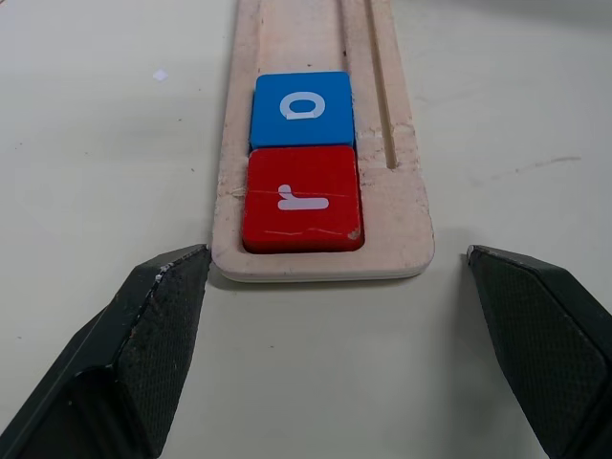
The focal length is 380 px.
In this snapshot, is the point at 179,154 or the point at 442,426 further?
the point at 179,154

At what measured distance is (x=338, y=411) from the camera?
3.25 inches

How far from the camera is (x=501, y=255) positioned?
0.286ft

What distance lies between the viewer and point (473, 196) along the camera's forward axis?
10.4 centimetres

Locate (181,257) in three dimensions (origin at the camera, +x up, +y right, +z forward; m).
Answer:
(-0.006, -0.028, 0.086)

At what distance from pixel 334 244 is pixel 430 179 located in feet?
0.123

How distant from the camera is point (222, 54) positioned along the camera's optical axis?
0.141 m

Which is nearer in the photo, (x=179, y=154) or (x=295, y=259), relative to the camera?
(x=295, y=259)

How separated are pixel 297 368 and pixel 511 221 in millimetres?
68

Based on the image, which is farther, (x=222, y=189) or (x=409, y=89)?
(x=409, y=89)

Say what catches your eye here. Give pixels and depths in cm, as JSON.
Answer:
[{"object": "wooden tray", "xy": [406, 205], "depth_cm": 10.1}]

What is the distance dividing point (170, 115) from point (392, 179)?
0.078 meters

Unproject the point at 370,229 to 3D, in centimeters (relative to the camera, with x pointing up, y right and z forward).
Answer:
(0.0, 1.7, 9.8)

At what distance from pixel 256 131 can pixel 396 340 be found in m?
0.068

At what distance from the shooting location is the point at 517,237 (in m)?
0.098

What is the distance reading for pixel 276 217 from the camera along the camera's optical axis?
95 mm

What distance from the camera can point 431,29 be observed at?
0.139 metres

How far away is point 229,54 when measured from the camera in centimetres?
14.1
